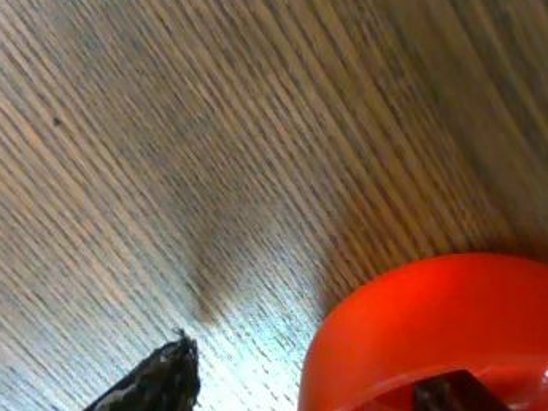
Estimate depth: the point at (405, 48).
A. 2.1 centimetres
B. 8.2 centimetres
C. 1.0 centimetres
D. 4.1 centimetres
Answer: B. 8.2 centimetres
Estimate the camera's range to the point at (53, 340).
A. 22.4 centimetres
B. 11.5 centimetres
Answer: B. 11.5 centimetres
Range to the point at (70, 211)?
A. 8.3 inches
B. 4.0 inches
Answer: B. 4.0 inches
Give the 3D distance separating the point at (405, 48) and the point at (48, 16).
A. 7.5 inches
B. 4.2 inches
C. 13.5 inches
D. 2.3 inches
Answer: D. 2.3 inches
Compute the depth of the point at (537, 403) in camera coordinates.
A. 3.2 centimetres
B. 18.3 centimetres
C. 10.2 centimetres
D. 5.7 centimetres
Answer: C. 10.2 centimetres
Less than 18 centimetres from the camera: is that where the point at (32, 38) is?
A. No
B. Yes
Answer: B. Yes
